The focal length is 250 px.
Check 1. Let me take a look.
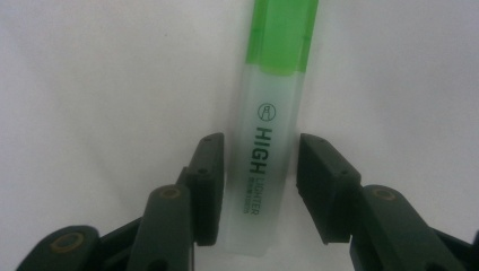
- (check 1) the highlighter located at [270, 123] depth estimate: 0.091 m
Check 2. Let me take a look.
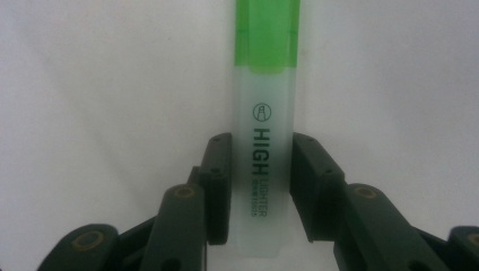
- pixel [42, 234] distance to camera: 0.135 m
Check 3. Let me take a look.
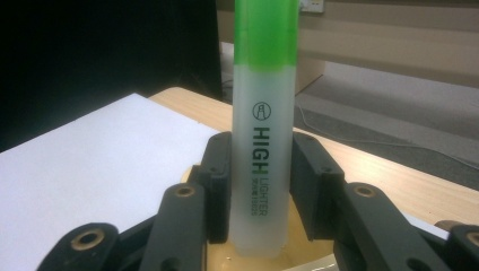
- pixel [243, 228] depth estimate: 0.096 m
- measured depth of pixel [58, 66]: 0.576 m
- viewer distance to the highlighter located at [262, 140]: 0.091 m
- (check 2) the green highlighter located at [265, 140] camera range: 0.090 m
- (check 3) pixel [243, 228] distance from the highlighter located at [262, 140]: 0.036 m
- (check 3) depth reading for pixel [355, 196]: 0.068 m
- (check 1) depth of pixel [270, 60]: 0.086 m
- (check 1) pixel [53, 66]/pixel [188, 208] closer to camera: pixel [188, 208]
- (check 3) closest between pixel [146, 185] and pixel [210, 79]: pixel [146, 185]
